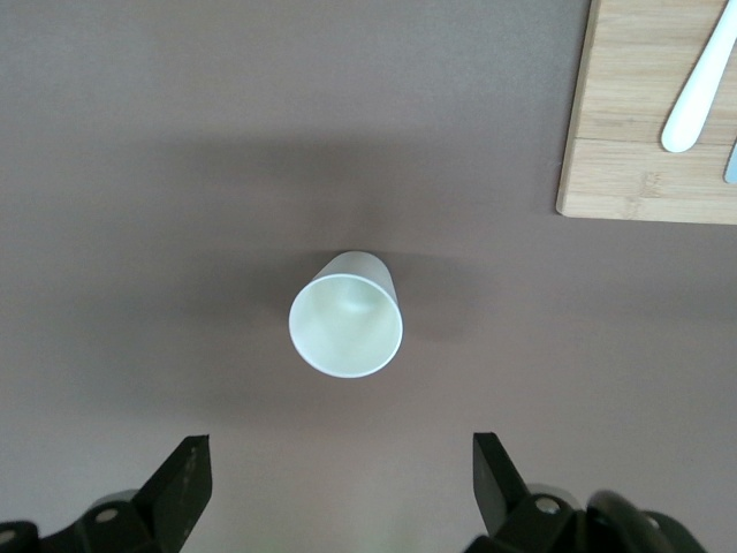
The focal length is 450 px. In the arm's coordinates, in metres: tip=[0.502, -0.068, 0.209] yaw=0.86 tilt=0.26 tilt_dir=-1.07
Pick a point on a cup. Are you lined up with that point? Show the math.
Cup: at (349, 296)
Where the gripper would land: (377, 270)
Gap right in the picture ≈ -0.024 m
Gap up in the picture ≈ -0.032 m
Picture right, in the arm's axes = (cos(yaw), sin(yaw)) = (cos(0.86), sin(0.86)) = (0.652, 0.758)
Picture up, in the arm's axes = (-sin(yaw), cos(yaw)) = (-0.758, 0.652)
Move = gap right × picture right + gap up × picture up = -0.024 × (0.652, 0.758) + (-0.032) × (-0.758, 0.652) = (0.009, -0.039) m
Target = tip + move = (0.502, -0.068) + (0.009, -0.039) = (0.511, -0.107) m
Length of the move = √(0.009² + (-0.039)²) = 0.040 m
Lined up (within 0.02 m)? 0.040 ≥ 0.02, so no
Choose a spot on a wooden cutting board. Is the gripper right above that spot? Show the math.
Wooden cutting board: at (643, 46)
Where the gripper would land: (377, 270)
Gap right in the picture ≈ 0.171 m
Gap up in the picture ≈ 0.151 m
Picture right, in the arm's axes = (cos(yaw), sin(yaw)) = (cos(0.86), sin(0.86)) = (0.652, 0.758)
Picture up, in the arm's axes = (-sin(yaw), cos(yaw)) = (-0.758, 0.652)
Move = gap right × picture right + gap up × picture up = 0.171 × (0.652, 0.758) + 0.151 × (-0.758, 0.652) = (-0.003, 0.228) m
Target = tip + move = (0.502, -0.068) + (-0.003, 0.228) = (0.499, 0.160) m
Length of the move = √((-0.003)² + 0.228²) = 0.228 m
Lined up (within 0.02 m)? 0.228 ≥ 0.02, so no
